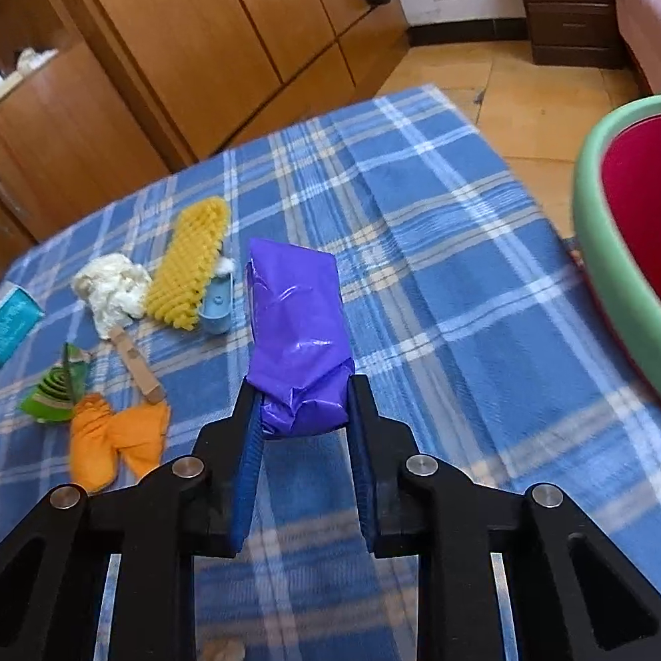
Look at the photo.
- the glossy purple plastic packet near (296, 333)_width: 3.1 cm.
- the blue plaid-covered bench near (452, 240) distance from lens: 20.8 cm.
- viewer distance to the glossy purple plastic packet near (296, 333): 12.5 cm.
